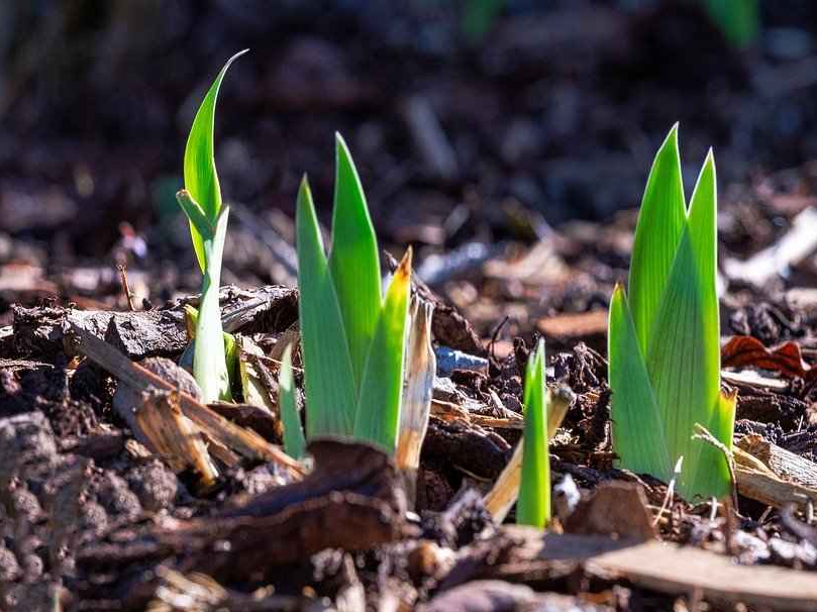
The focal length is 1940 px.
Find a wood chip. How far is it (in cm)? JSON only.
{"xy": [686, 572], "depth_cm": 48.0}
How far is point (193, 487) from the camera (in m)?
0.517
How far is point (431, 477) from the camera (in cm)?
54.0
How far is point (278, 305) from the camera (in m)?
0.593
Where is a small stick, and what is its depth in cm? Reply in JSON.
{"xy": [186, 401], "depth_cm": 52.5}
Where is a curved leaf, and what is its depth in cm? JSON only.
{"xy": [205, 162], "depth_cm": 52.8}
